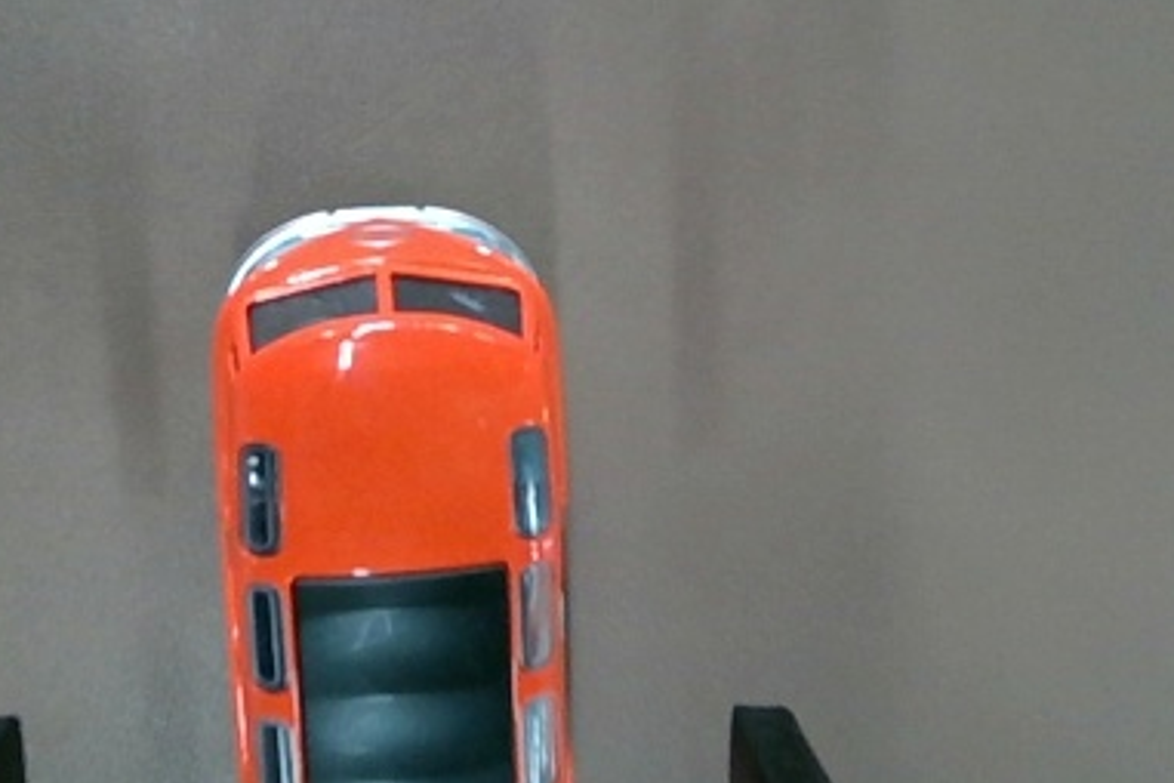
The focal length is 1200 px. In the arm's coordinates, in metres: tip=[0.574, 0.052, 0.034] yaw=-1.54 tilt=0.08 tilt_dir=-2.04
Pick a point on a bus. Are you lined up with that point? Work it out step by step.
Bus: pixel (389, 608)
Going straight down, the gripper lands at: (384, 736)
Error right in the picture ≈ 0.001 m
Error up in the picture ≈ 0.025 m
Picture right, in the arm's axes = (cos(yaw), sin(yaw)) = (cos(-1.54), sin(-1.54)) = (0.031, -1.000)
Picture up, in the arm's axes = (-sin(yaw), cos(yaw)) = (1.000, 0.031)
Move = error right × picture right + error up × picture up = 0.001 × (0.031, -1.000) + 0.025 × (1.000, 0.031) = (0.025, 0.000) m
Target = tip + move = (0.574, 0.052) + (0.025, 0.000) = (0.599, 0.052) m
Length of the move = √(0.025² + 0.000²) = 0.025 m
Lined up (within 0.02 m)? 0.025 ≥ 0.02, so no
